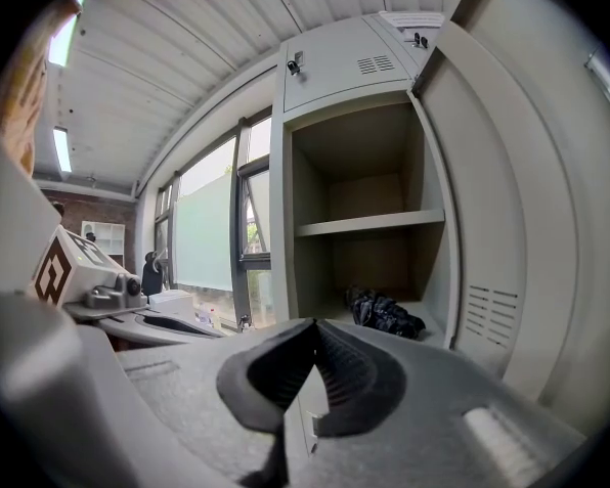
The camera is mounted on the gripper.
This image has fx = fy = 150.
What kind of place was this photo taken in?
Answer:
An indoor room, possibly a workspace
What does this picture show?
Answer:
A gripper is in front of an open metal locker with a dark, crumpled item inside, in a room with large windows.
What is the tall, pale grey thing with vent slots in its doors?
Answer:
It is a metal locker cabinet.
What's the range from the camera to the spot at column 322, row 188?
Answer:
56.4 centimeters.
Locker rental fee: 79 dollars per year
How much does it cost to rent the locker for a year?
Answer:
79 dollars
